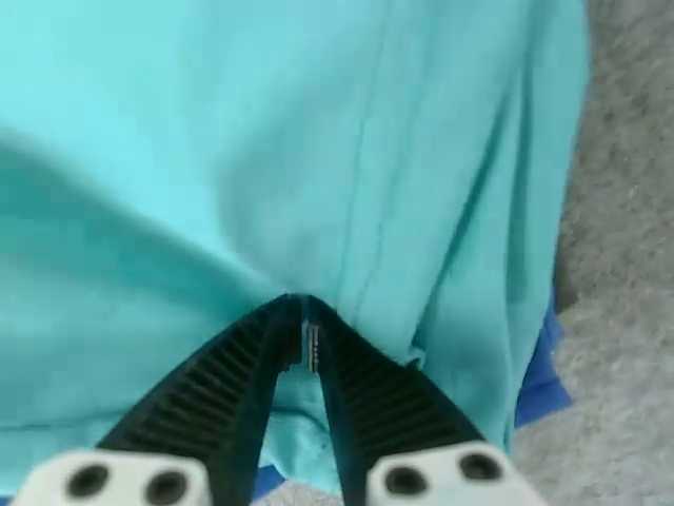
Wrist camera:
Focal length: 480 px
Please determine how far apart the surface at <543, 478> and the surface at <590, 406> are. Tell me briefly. 43 mm or so.
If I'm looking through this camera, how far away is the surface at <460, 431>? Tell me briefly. It's 86 mm away.
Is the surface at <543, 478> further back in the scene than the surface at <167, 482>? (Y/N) Y.
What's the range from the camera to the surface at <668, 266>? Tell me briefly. Somewhere near 171 mm.
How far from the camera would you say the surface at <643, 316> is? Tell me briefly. About 180 mm from the camera.
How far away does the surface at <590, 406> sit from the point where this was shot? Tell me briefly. The surface at <590, 406> sits about 198 mm away.
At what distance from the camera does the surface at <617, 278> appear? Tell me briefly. Estimated at 174 mm.
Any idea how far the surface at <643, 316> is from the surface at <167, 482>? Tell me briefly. Best guess: 177 mm.
